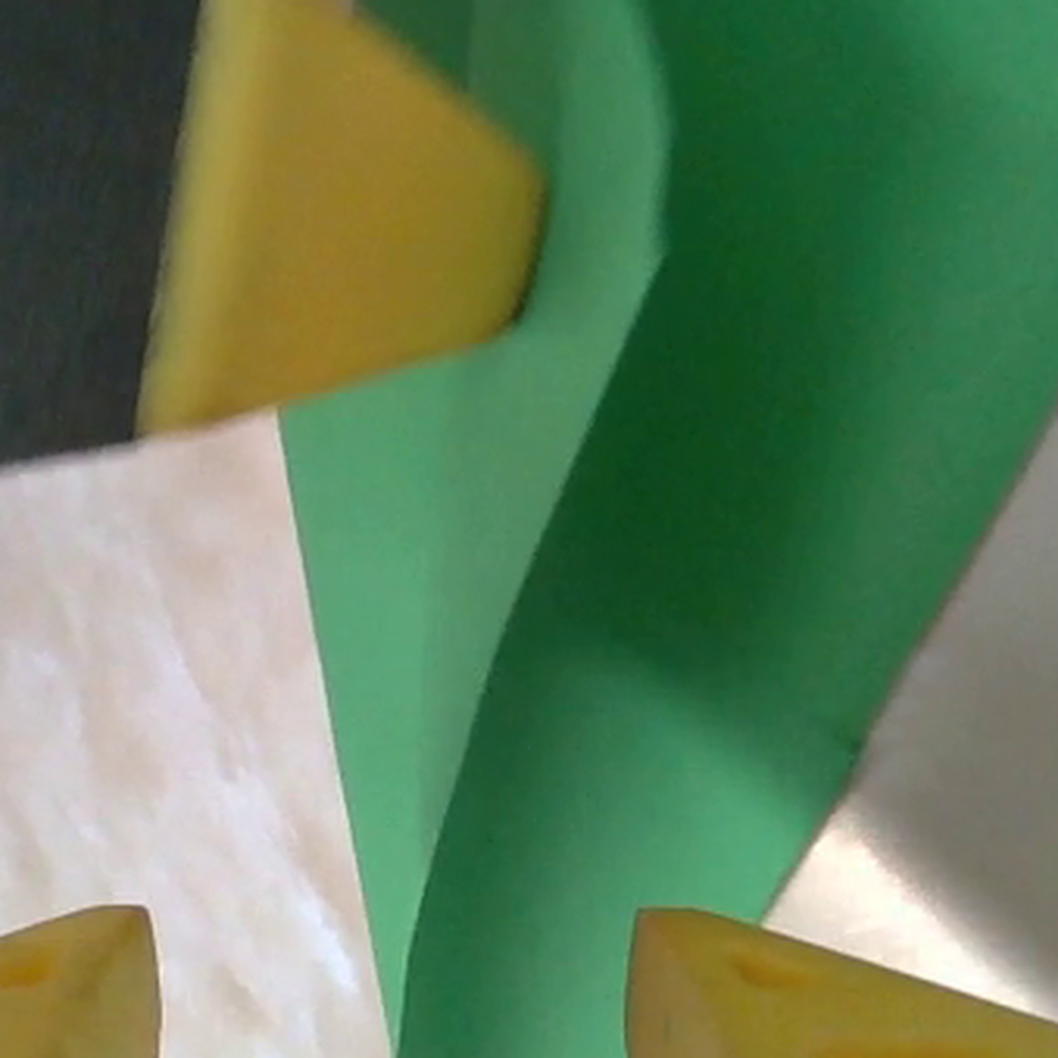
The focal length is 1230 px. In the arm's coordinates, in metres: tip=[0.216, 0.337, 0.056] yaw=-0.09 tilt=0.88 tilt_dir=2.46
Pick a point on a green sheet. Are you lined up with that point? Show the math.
Green sheet: pixel (869, 39)
Going straight down, the gripper lands at: (704, 851)
Offset right in the picture ≈ 0.018 m
Offset up in the picture ≈ 0.078 m
Picture right, in the arm's axes = (cos(yaw), sin(yaw)) = (cos(-0.09), sin(-0.09)) = (0.996, -0.090)
Picture up, in the arm's axes = (-sin(yaw), cos(yaw)) = (0.090, 0.996)
Move = offset right × picture right + offset up × picture up = 0.018 × (0.996, -0.090) + 0.078 × (0.090, 0.996) = (0.025, 0.076) m
Target = tip + move = (0.216, 0.337) + (0.025, 0.076) = (0.241, 0.413) m
Distance to move = √(0.025² + 0.076²) = 0.080 m
Lined up (within 0.02 m)? 0.080 ≥ 0.02, so no
